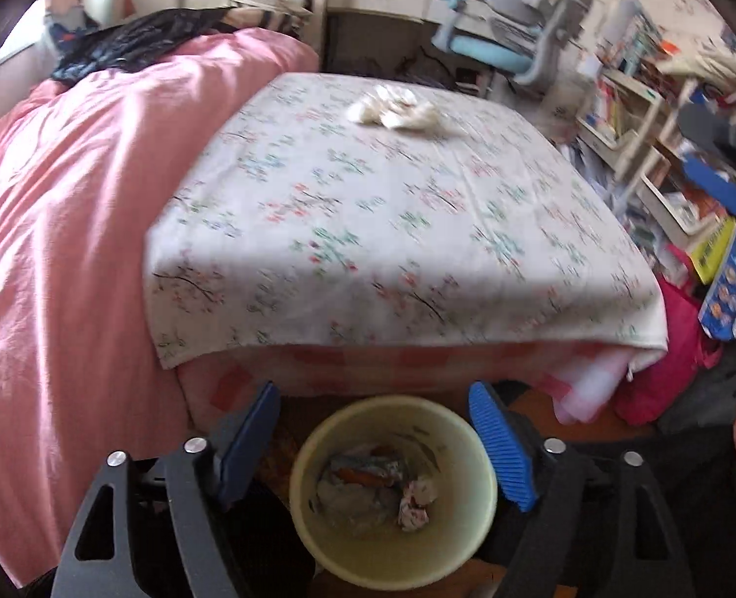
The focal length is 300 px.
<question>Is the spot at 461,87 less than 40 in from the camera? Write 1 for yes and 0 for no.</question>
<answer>0</answer>
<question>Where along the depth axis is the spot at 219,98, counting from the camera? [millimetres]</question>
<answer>Approx. 299 mm.</answer>
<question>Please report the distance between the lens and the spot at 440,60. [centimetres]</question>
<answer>Approx. 132.9 cm.</answer>
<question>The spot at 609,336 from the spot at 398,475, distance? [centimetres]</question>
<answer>Approx. 35.2 cm.</answer>
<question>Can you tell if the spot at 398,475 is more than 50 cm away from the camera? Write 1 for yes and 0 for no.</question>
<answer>0</answer>
